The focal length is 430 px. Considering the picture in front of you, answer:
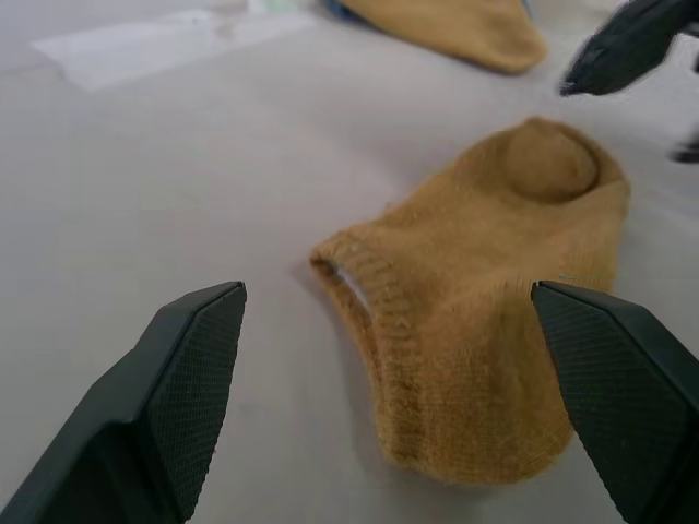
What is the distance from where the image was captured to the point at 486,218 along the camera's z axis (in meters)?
0.180

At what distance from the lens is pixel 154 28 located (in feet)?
0.848

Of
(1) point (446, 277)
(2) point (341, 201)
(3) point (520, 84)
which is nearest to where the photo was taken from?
(1) point (446, 277)

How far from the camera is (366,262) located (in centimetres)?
13.8

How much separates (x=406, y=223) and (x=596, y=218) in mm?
78

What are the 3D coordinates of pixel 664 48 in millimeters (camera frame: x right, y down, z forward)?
(116, -80, 158)

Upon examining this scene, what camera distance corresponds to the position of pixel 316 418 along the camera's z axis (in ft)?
0.370

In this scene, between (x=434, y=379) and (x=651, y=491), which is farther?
(x=434, y=379)

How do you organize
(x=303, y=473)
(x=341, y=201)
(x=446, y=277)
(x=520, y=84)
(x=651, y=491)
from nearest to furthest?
(x=651, y=491) → (x=303, y=473) → (x=446, y=277) → (x=341, y=201) → (x=520, y=84)

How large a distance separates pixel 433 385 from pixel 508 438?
22 millimetres

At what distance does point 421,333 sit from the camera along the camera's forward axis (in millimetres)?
124

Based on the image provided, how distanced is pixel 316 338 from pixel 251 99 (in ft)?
0.471

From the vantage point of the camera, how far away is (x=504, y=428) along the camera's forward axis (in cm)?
10.7

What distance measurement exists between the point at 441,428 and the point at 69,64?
244 mm

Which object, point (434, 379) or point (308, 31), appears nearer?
point (434, 379)

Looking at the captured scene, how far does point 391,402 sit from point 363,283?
0.038 metres

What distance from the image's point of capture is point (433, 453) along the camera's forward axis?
4.16 inches

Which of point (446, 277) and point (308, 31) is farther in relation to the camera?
point (308, 31)

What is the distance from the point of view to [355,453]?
109mm

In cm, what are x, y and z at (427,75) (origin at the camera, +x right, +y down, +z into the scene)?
(4.9, -12.1, 27.5)

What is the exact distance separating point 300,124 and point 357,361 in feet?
0.423

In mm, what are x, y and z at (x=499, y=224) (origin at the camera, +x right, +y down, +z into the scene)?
(62, -17, 180)

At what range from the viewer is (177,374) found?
0.066 meters
